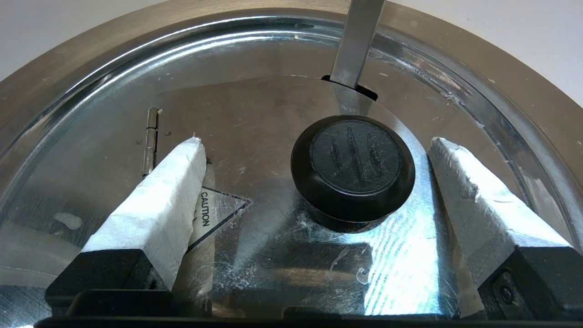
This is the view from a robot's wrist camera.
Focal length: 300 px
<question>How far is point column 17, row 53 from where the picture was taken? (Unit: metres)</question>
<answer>0.162 m</answer>
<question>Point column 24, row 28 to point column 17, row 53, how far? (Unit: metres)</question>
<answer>0.021 m</answer>
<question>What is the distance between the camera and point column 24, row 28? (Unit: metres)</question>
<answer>0.172 m</answer>
